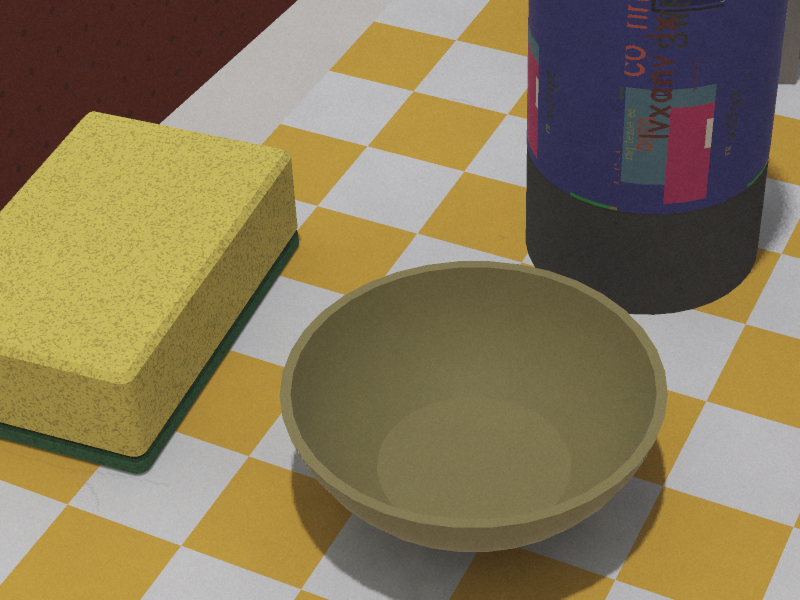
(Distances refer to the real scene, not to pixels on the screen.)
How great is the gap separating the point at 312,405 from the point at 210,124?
0.181 metres

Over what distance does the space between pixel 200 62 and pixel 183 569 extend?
78.6 centimetres

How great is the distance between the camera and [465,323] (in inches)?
20.88

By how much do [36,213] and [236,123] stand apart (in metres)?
0.120

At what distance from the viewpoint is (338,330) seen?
0.514 metres

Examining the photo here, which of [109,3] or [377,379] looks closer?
[377,379]

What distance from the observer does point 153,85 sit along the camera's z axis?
1.189 metres

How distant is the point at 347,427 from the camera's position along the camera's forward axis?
51.0cm

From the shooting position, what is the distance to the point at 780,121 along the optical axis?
0.637 meters

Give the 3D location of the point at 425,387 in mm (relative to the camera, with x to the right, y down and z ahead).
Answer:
(8, 26, 528)

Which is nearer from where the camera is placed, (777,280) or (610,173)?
(610,173)

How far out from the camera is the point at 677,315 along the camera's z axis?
1.835ft

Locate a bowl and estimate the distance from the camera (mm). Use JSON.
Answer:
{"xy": [473, 403], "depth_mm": 527}

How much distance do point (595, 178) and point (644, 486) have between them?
0.094m

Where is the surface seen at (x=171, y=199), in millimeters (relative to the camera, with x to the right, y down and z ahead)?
(-70, -31, 550)

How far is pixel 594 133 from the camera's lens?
52.2cm

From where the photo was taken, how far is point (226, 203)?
21.57 inches

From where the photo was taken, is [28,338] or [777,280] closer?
[28,338]
